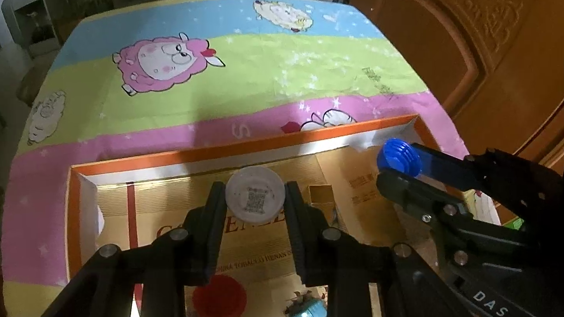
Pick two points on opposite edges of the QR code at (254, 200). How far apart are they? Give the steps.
Physical span: about 1.2 cm
Edge pixels: (253, 213), (257, 188)
Span in the image = sqrt((257 - 253)^2 + (213 - 188)^2) = 25 px
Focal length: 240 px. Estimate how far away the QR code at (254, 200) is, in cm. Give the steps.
Depth = focal length * physical span / span in the image = 240 * 1.2 / 25 = 11.5 cm
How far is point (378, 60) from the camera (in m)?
0.307
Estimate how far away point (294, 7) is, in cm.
36.8
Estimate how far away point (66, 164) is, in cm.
15.8
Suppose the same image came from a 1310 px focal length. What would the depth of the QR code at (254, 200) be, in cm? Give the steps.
Depth = focal length * physical span / span in the image = 1310 * 1.2 / 25 = 62.9 cm
